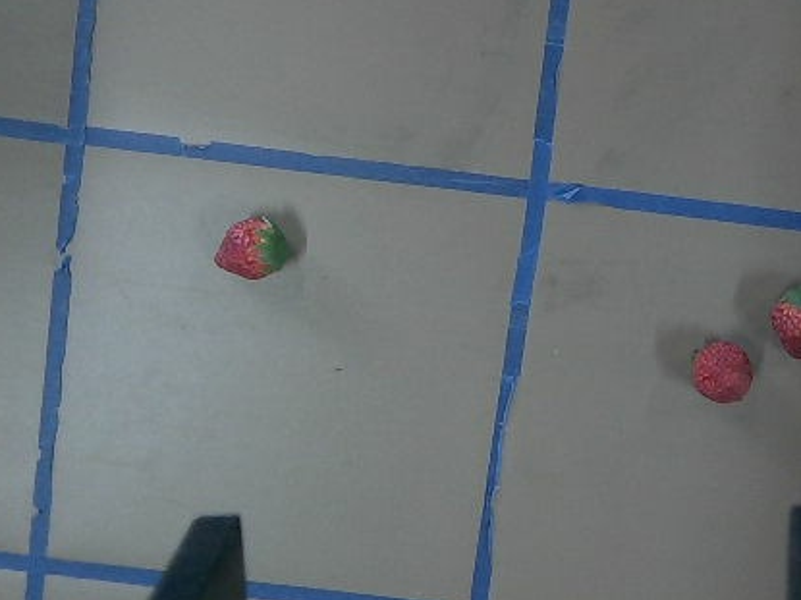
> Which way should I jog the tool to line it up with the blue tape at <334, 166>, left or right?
left
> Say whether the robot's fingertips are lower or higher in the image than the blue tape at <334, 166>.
lower
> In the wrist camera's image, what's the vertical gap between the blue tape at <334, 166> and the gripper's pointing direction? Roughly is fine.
5 centimeters up
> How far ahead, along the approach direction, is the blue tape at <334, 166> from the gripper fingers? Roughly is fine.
approximately 31 centimeters
